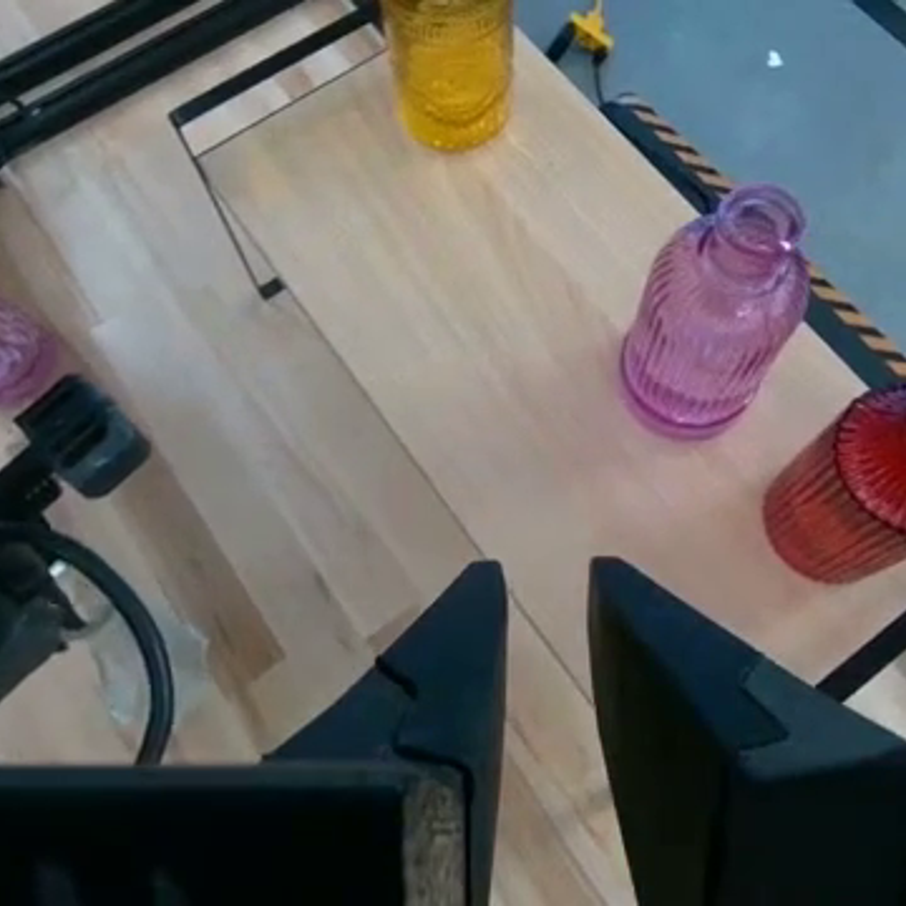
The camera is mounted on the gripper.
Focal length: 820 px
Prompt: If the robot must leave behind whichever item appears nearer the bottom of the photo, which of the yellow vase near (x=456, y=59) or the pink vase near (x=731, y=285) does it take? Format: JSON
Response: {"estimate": "the yellow vase"}

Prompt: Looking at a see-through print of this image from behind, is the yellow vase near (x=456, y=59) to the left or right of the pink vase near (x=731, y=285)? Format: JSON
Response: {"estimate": "right"}

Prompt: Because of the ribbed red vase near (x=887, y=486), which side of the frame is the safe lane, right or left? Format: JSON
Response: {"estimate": "left"}

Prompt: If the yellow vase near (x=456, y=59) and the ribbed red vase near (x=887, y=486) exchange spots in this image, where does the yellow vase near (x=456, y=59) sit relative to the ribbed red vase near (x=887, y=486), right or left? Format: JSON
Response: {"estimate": "right"}

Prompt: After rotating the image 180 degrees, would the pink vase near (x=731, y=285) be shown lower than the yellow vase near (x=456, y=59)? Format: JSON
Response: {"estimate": "no"}

